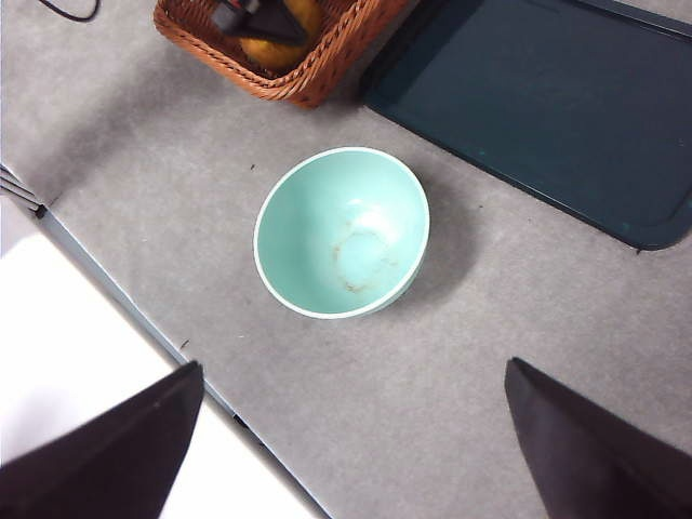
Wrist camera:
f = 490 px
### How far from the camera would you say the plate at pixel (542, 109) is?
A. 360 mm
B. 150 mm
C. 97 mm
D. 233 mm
A

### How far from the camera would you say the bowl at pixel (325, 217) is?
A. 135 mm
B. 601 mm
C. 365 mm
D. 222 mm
C

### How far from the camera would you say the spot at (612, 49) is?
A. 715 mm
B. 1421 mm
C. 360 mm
C

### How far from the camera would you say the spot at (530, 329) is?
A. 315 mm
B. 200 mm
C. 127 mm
A

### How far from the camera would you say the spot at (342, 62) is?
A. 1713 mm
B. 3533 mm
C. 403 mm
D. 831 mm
C

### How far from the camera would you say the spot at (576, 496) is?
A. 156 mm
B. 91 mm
B

